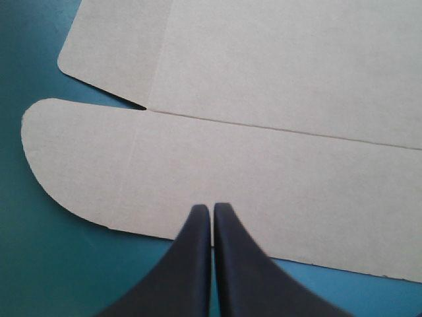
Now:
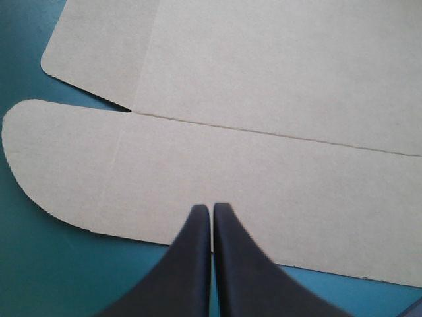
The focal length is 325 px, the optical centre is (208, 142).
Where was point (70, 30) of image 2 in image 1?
[86, 29]
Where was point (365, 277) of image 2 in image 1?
[385, 276]
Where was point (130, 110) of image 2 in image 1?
[145, 108]
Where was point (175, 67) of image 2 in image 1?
[190, 64]
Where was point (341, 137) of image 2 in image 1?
[359, 133]
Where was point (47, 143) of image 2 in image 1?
[65, 141]
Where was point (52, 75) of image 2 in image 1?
[69, 74]
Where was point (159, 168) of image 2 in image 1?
[174, 165]
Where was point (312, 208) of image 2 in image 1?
[330, 205]
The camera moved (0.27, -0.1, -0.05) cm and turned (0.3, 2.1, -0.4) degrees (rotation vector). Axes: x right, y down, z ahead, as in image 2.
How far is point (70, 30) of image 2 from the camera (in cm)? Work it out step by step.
In image 1: (86, 29)
Lens distortion: small
Without the rotation = (86, 29) rotated by (-0.3, -2.1, 0.4) degrees = (73, 28)
Parallax in x = 73 − 70 = 3 px, too small to triangulate
Depth ≈ 30.1 cm
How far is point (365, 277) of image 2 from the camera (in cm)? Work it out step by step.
In image 1: (385, 276)
Lens distortion: small
Without the rotation = (385, 276) rotated by (-0.3, -2.1, 0.4) degrees = (369, 277)
Parallax in x = 369 − 365 = 4 px, too small to triangulate
Depth ≈ 22.1 cm
